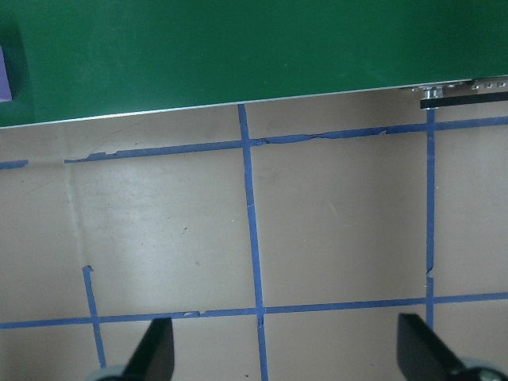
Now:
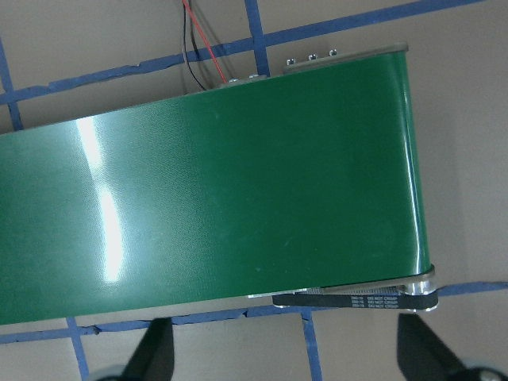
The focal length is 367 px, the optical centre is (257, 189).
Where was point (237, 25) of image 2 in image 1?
out of view
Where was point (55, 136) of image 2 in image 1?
out of view
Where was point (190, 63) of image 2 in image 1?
out of view
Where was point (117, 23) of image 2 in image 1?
out of view
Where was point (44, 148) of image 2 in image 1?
out of view
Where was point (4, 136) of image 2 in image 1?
out of view
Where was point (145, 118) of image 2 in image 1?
out of view
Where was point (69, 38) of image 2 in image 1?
out of view
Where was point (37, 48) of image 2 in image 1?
out of view
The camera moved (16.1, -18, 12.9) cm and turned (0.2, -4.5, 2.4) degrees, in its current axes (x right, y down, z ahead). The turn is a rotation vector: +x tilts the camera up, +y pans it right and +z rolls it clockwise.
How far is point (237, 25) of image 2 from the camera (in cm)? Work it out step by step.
Match in image 1: out of view, so can't triangulate
Depth by eye ~ 30.6 cm
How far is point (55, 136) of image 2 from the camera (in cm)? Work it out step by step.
Match in image 1: out of view, so can't triangulate
Depth by eye ~ 27.1 cm
